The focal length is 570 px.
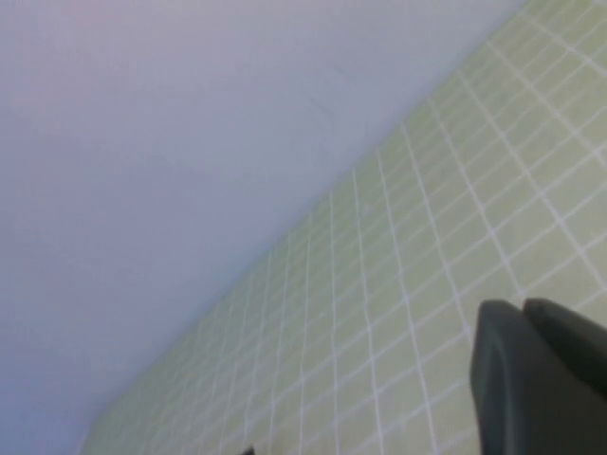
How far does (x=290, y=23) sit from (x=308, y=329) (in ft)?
1.191

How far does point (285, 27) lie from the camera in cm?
68.5

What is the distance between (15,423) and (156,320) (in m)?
0.413

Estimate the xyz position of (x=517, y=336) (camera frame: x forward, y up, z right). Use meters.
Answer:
(0.097, -0.016, 0.036)

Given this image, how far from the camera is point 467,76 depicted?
767 millimetres

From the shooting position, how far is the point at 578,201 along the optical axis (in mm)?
458

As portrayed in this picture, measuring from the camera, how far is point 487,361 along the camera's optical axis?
0.112 m

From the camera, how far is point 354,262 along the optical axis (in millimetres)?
697

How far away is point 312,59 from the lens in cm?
70.8

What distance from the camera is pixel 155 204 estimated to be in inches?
32.73

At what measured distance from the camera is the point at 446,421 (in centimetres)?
42.6

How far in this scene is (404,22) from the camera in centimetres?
68.4

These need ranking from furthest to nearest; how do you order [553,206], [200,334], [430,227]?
1. [200,334]
2. [430,227]
3. [553,206]

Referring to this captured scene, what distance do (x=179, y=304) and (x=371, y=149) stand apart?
41.0 centimetres

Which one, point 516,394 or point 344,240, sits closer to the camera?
point 516,394

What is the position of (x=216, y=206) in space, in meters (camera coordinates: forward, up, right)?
(0.832, 0.049, -0.123)

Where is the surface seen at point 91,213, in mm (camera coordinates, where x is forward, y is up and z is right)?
(842, 38, -306)

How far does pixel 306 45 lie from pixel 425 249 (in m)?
0.295

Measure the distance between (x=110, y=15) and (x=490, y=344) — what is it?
2.253 feet

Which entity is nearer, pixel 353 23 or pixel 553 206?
pixel 553 206

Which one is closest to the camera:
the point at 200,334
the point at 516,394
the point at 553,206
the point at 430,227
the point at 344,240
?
the point at 516,394

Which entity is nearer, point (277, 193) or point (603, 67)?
point (603, 67)

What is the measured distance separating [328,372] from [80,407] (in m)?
0.708
